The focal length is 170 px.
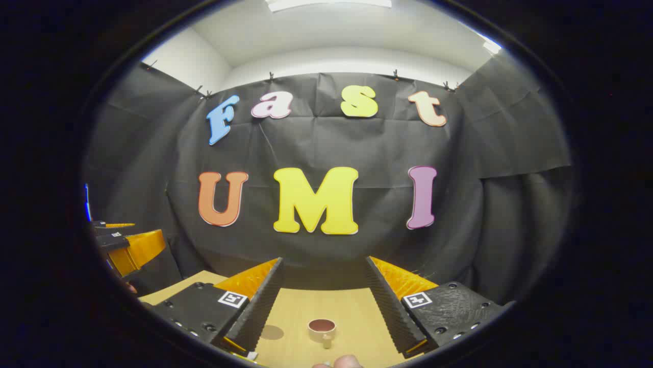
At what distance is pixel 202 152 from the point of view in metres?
0.676

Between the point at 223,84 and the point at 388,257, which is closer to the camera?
the point at 388,257

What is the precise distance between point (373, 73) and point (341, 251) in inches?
45.12

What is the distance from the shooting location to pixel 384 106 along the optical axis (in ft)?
2.327

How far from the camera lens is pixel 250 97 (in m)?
0.732

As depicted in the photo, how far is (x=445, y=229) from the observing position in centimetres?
58.8

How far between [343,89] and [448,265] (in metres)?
1.177

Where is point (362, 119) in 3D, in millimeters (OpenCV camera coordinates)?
(166, -366, 697)

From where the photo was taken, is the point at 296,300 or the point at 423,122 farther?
the point at 423,122

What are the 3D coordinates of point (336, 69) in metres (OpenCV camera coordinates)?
(0.056, -0.864, 0.781)

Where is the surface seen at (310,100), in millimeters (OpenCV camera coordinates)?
(-85, -507, 720)

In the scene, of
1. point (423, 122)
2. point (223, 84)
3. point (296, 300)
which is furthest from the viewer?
point (223, 84)

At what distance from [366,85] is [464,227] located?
100.1 cm

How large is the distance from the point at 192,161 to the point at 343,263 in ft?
3.168

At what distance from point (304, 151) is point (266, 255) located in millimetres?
523

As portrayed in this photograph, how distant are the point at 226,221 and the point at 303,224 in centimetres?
36.1

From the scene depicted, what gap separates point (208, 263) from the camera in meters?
0.588

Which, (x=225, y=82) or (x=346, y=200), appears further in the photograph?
(x=225, y=82)

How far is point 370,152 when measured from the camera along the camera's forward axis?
66.3 cm

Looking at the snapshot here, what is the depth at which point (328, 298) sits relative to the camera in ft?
1.785

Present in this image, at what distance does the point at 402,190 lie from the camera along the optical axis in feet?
2.009

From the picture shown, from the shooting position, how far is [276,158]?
66.5 cm

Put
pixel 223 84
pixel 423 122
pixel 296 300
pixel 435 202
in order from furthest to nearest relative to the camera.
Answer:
pixel 223 84, pixel 423 122, pixel 435 202, pixel 296 300
